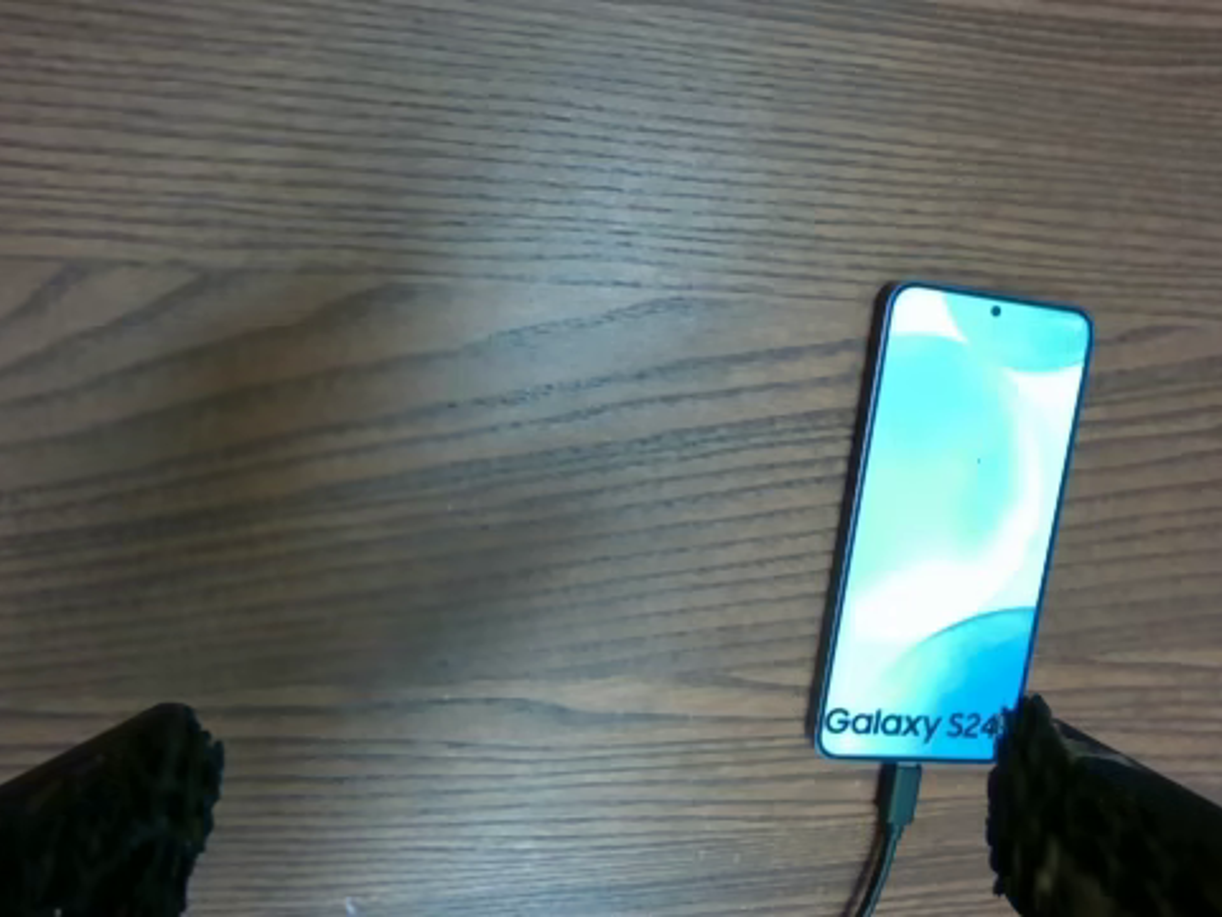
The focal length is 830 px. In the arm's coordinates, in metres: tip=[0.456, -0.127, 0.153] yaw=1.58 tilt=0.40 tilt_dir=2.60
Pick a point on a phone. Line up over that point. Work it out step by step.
Phone: at (976, 373)
Spot straight below the gripper: (498, 509)
Gap right in the image ≈ 0.151 m
Gap up in the image ≈ 0.043 m
Image right, in the arm's axes = (cos(yaw), sin(yaw)) = (cos(1.58), sin(1.58)) = (-0.009, 1.000)
Image up, in the arm's axes = (-sin(yaw), cos(yaw)) = (-1.000, -0.009)
Move = gap right · image right + gap up · image up = 0.151 · (-0.009, 1.000) + 0.043 · (-1.000, -0.009) = (-0.044, 0.151) m
Goal = tip + move = (0.456, -0.127) + (-0.044, 0.151) = (0.412, 0.024) m
Distance to move = √((-0.044)² + 0.151²) = 0.157 m
Already lined up (within 0.02 m)? 0.157 ≥ 0.02, so no
